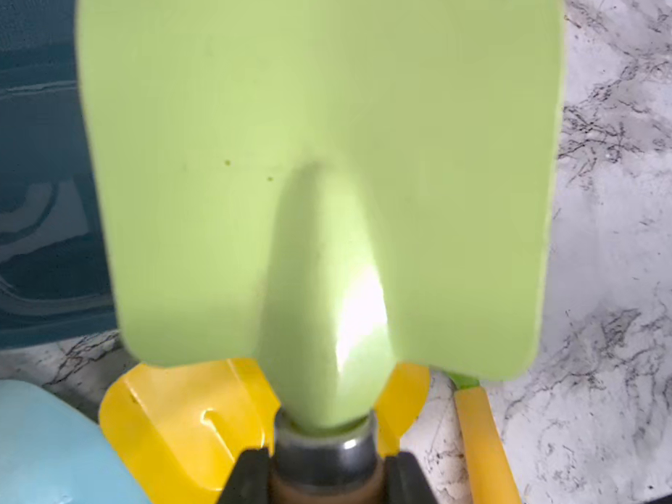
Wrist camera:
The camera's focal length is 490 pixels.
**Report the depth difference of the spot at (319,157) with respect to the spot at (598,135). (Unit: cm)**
-30.6

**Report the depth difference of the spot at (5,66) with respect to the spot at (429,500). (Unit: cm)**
13.8

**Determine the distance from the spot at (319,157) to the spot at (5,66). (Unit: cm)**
23.5

